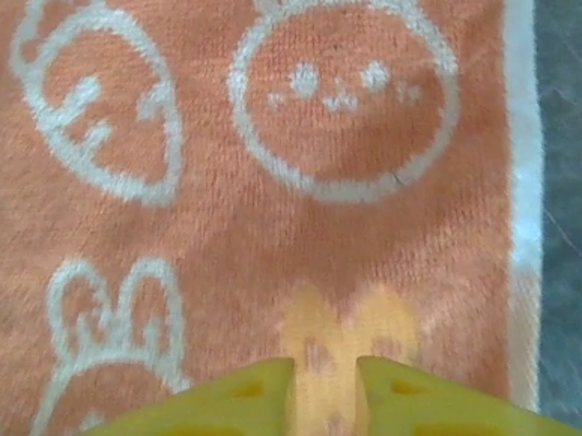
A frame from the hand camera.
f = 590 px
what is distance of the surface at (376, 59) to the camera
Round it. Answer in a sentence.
The surface at (376, 59) is at a depth of 13 centimeters.

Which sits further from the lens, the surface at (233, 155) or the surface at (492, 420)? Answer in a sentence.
Between the surface at (492, 420) and the surface at (233, 155), the greater distance from the camera belongs to the surface at (233, 155).

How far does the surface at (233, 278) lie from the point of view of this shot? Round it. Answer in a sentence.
The camera sees the surface at (233, 278) at a depth of 14 centimeters.

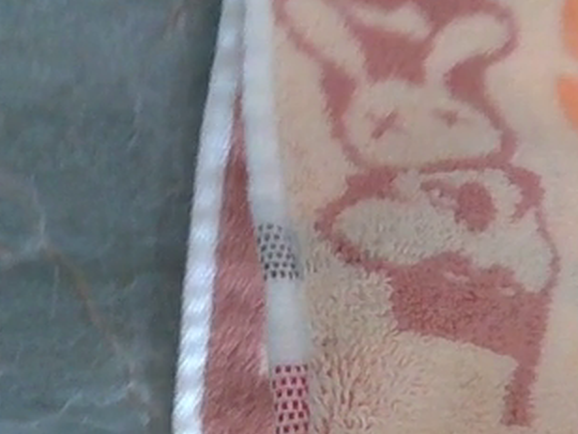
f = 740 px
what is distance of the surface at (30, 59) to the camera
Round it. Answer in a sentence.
The surface at (30, 59) is at a depth of 15 centimeters.

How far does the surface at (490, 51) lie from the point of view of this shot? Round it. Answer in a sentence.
The camera sees the surface at (490, 51) at a depth of 16 centimeters.

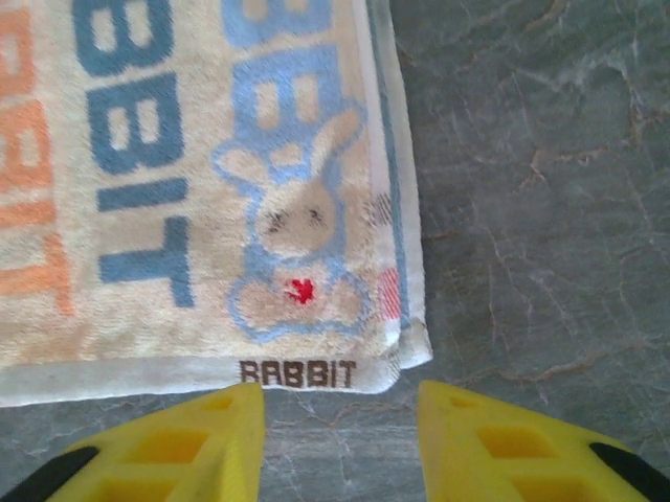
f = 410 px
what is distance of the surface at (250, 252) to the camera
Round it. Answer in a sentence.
The surface at (250, 252) is at a depth of 15 centimeters.

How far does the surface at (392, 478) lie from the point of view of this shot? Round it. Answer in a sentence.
The camera sees the surface at (392, 478) at a depth of 15 centimeters.

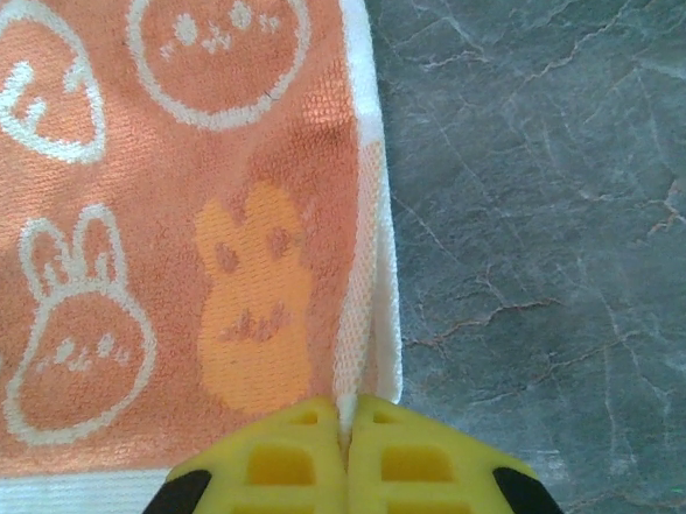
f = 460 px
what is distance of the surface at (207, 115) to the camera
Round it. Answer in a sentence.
The surface at (207, 115) is at a depth of 12 centimeters.

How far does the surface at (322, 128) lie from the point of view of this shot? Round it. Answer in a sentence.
The camera sees the surface at (322, 128) at a depth of 11 centimeters.

